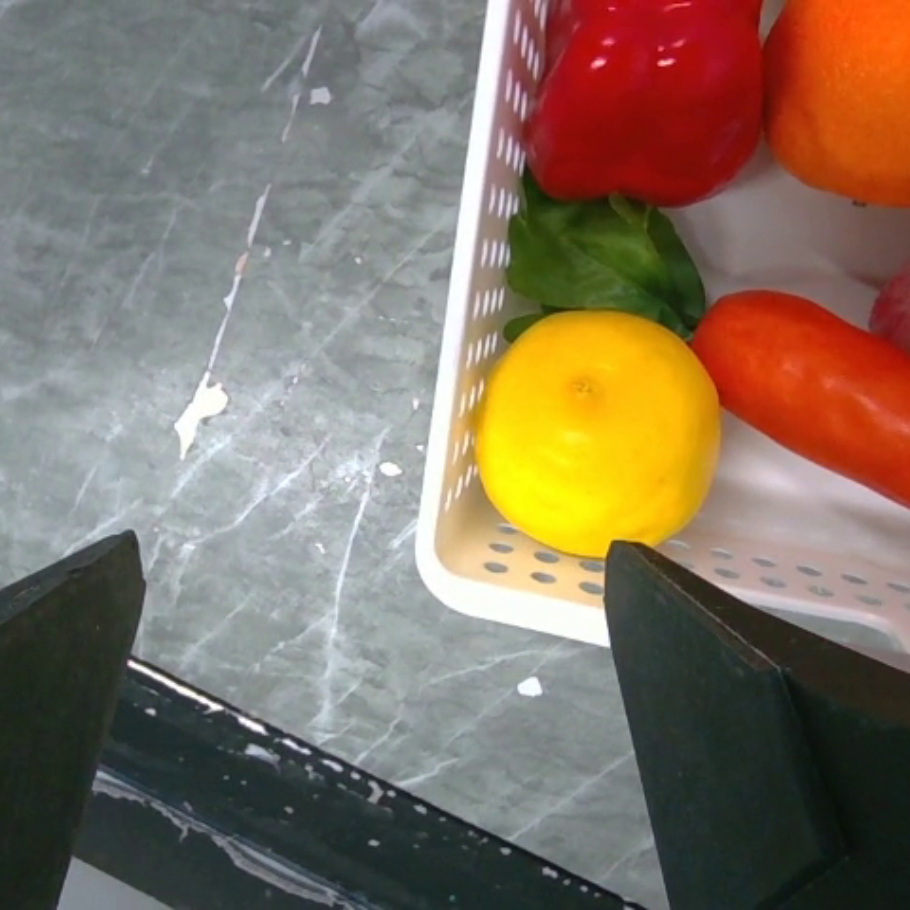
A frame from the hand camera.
With the gripper opened to 5 cm, will the lemon fit between the fingers? Return a boolean. False
I want to know how far the red pepper at (x=649, y=99) is from the camera. Report lengths in centimeters. Just the number. 20.5
Estimate how far from the lens the lemon is. Report lengths in centimeters. Just the number. 22.9
